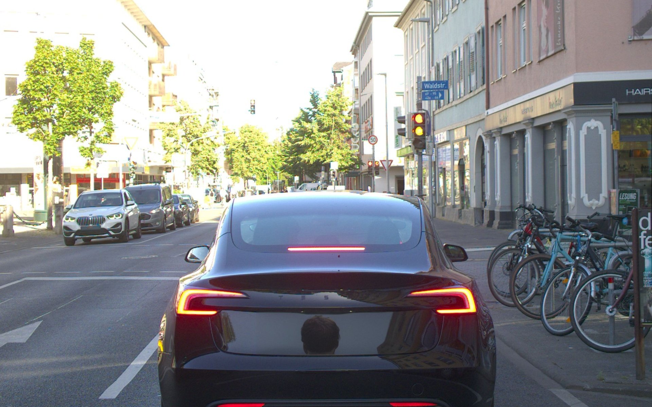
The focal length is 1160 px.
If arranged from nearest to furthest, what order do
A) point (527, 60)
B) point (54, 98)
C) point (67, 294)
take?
point (67, 294) → point (527, 60) → point (54, 98)

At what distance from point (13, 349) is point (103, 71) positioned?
144 feet

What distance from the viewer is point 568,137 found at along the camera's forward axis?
30.1m

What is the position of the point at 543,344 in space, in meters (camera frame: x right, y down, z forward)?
(2.03, 1.34, 10.77)

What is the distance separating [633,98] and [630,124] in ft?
2.34

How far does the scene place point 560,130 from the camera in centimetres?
3226

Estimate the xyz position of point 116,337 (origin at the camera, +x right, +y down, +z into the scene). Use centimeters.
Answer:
(-210, 139, 1179)

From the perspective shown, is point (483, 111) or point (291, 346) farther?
point (483, 111)

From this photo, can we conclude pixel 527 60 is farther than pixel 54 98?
No

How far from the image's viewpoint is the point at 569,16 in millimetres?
28766

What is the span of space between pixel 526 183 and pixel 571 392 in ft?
95.8

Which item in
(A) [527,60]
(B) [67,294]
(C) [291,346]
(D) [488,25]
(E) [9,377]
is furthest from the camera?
(D) [488,25]

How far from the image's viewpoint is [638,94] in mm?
26731

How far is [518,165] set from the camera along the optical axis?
1467 inches

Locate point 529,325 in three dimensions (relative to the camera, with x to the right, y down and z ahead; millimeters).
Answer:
(2157, 1316, 12186)

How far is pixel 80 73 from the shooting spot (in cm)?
4452

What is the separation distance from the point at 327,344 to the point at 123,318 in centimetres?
796

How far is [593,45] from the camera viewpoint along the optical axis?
2719 cm

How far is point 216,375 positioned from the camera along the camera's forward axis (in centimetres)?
576

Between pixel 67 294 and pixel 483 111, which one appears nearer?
pixel 67 294

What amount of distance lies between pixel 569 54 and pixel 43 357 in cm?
2115

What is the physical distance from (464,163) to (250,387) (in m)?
43.5

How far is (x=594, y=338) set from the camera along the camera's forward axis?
10.2 m
